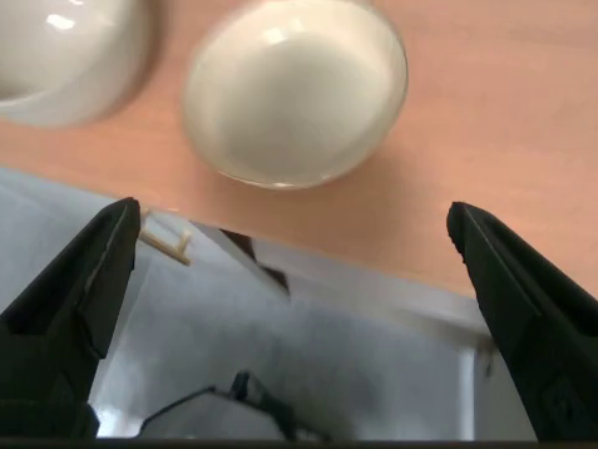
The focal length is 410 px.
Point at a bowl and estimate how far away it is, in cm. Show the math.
Location: (297, 84)
Edges: (184, 93), (405, 93)
Apparent size = 405 - 184 = 221 px
True size ~ 15.8 cm
Depth = focal length * true size / apparent size = 410 * 15.8 / 221 = 29.3 cm
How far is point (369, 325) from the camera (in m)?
0.917
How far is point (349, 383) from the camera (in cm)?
89.5
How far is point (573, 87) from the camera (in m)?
0.278
